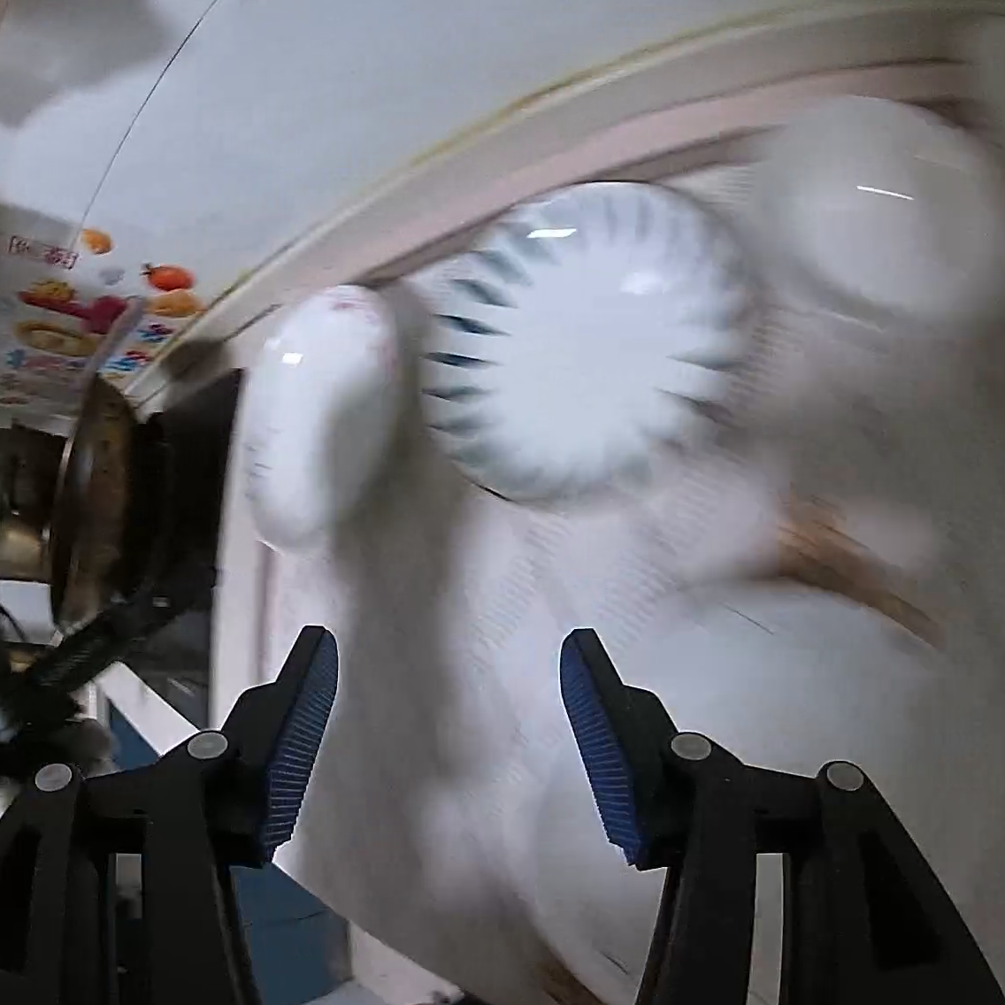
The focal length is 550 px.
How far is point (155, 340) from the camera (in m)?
0.637
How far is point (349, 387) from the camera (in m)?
0.413
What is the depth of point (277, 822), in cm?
7.1
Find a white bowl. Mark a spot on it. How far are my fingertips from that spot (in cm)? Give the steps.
Where the fingertips would meet: at (452, 651), depth ≈ 12.9 cm
White bowl: at (325, 384), depth ≈ 43.6 cm
Forward = object depth - fingertip depth = 43.6 - 12.9 = 30.7 cm
Right of the fingertips ≈ -10.2 cm
Down from the fingertips ≈ -13.3 cm
Straight-line distance = sqrt(forward^2 + right^2 + down^2) = sqrt(30.7^2 + (-10.2)^2 + (-13.3)^2) = 35.0 cm
